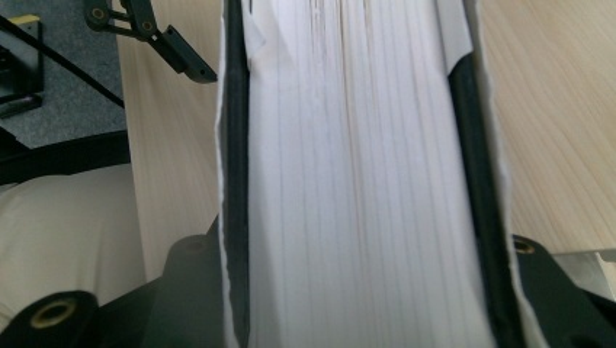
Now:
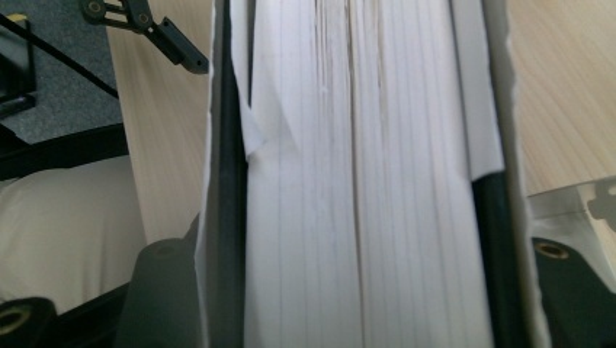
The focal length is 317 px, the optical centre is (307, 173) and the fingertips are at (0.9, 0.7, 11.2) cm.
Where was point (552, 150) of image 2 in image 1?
[563, 188]
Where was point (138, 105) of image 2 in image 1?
[142, 110]
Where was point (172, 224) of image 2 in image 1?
[169, 235]
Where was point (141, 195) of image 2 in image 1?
[140, 207]
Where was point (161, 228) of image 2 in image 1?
[159, 240]
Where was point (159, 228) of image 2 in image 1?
[156, 239]
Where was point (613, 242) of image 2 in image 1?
out of view
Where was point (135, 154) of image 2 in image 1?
[137, 161]
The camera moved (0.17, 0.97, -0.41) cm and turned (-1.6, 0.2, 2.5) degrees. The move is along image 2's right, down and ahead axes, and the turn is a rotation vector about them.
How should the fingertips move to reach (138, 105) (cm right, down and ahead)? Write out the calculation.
Same point in image 1: (142, 110)
Lens distortion: small
Corrected for the turn = (142, 110) rotated by (1.6, -0.2, -2.5) degrees = (137, 108)
Parallax in y = 108 - 105 = 3 px, too small to triangulate
Estimated depth ≈ 29.1 cm
Right of the camera = (x - centre x) * depth / focal length = (138 - 307) * 29.1 / 317 = -15.5 cm
Down from the camera = (y - centre y) * depth / focal length = (105 - 173) * 29.1 / 317 = -6.2 cm
Offset = (right, down, depth) - fingertips = (-15.5, -6.2, 29.1) - (0.9, 0.7, 11.2) = (-16.4, -6.9, 17.9) cm
Would the fingertips close on that exact spot? no
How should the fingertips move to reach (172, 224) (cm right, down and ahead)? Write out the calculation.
Same point in image 1: (169, 235)
Lens distortion: small
Corrected for the turn = (169, 235) rotated by (1.6, -0.2, -2.5) degrees = (171, 232)
Parallax in y = 232 - 224 = 8 px, too small to triangulate
Estimated depth ≈ 25.8 cm
Right of the camera = (x - centre x) * depth / focal length = (172 - 307) * 25.8 / 317 = -11.0 cm
Down from the camera = (y - centre y) * depth / focal length = (224 - 173) * 25.8 / 317 = 4.2 cm
Offset = (right, down, depth) - fingertips = (-11.0, 4.2, 25.8) - (0.9, 0.7, 11.2) = (-11.9, 3.5, 14.6) cm
Would the fingertips close on that exact spot? no
